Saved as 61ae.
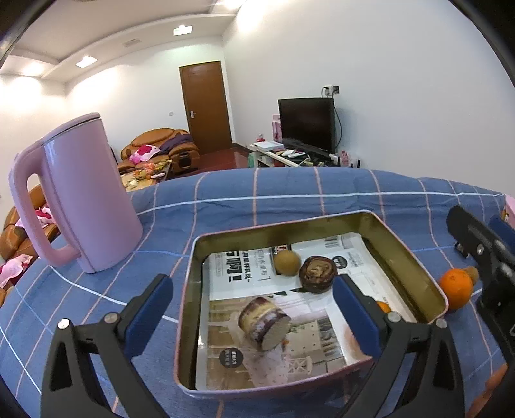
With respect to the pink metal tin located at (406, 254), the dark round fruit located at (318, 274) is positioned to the left in the frame.
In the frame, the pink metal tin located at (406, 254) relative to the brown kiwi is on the right.
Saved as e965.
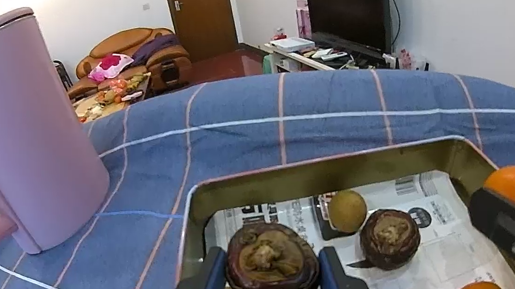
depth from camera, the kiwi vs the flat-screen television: closer
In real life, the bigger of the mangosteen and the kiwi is the mangosteen.
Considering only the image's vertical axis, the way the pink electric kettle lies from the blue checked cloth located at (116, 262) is up.
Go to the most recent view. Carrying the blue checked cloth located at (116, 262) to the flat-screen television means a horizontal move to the right in the frame.
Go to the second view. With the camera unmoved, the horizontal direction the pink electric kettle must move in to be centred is right.
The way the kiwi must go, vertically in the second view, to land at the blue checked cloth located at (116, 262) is down.
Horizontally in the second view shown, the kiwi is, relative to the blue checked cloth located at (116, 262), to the right.
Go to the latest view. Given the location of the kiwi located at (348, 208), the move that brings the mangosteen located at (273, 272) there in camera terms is 4.7 centimeters right, 1.8 centimeters up and 6.8 centimeters forward.
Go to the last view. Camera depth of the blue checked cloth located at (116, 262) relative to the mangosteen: farther.
